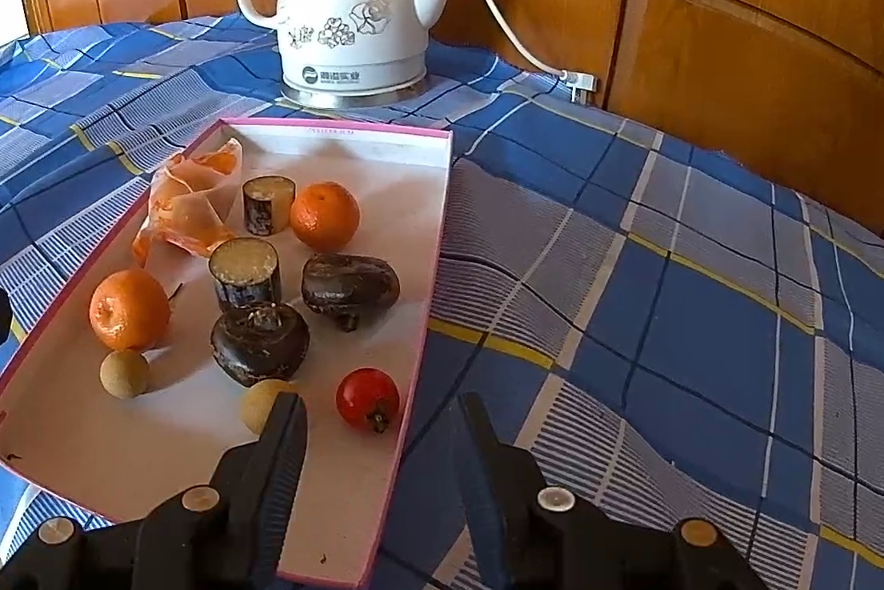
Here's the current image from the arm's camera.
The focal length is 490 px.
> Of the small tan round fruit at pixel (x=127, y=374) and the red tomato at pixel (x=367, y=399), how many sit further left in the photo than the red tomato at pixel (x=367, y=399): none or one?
One.
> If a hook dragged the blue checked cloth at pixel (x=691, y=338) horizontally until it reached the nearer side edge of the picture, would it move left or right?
Right.
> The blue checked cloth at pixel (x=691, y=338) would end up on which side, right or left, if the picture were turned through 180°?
Left.
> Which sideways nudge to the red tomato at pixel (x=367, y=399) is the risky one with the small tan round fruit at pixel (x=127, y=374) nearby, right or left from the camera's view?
Left.
